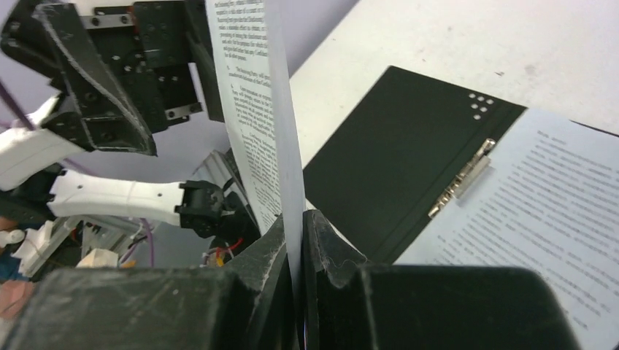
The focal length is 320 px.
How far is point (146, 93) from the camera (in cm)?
26.3
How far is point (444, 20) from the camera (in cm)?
59.5
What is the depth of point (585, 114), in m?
0.39
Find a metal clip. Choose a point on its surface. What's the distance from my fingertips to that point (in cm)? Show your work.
Where the fingertips would meet: pixel (300, 213), depth ≈ 14.9 cm
Metal clip: pixel (478, 163), depth ≈ 41.6 cm
Forward = object depth - fingertip depth = 41.6 - 14.9 = 26.7 cm
Right of the fingertips ≈ 22.9 cm
Down from the fingertips ≈ -3.3 cm
Straight-line distance = sqrt(forward^2 + right^2 + down^2) = sqrt(26.7^2 + 22.9^2 + (-3.3)^2) = 35.3 cm
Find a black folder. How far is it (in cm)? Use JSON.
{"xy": [417, 127], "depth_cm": 52.2}
